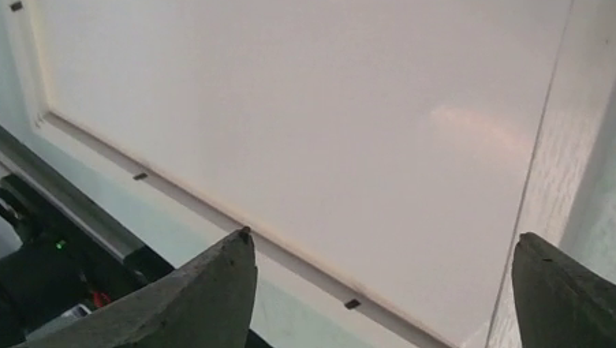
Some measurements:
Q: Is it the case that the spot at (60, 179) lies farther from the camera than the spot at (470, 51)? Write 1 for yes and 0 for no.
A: 1
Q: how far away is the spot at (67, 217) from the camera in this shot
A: 496 mm.
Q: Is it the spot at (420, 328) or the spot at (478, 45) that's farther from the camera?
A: The spot at (420, 328), it's more distant.
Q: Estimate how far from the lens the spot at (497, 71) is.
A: That's 194 mm.
